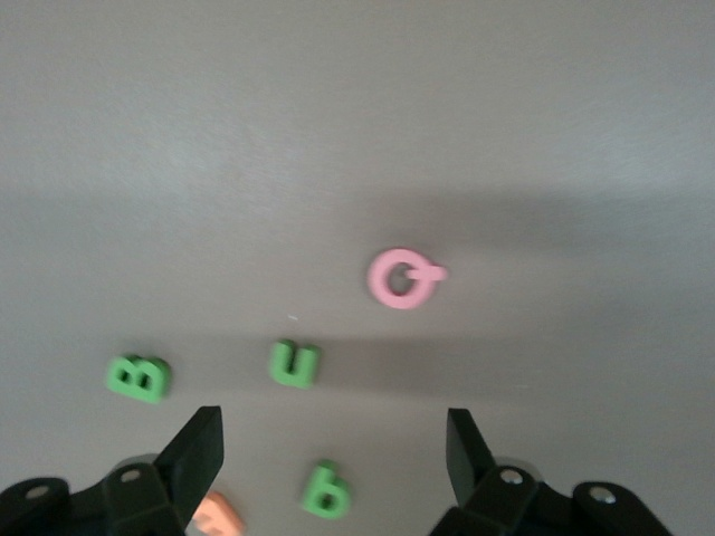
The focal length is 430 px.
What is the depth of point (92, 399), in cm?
26.0
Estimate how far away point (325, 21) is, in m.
0.216
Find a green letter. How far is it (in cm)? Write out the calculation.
Location: (326, 499)
Opposite edges: (308, 482), (350, 498)
Span in pixels = √((350 − 308)² + (498 − 482)²) = 45 px
Physical span ≈ 2.7 cm
Depth = focal length × physical span ÷ span in pixels = 430 × 2.7 ÷ 45 = 25.8 cm
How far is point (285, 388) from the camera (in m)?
0.253
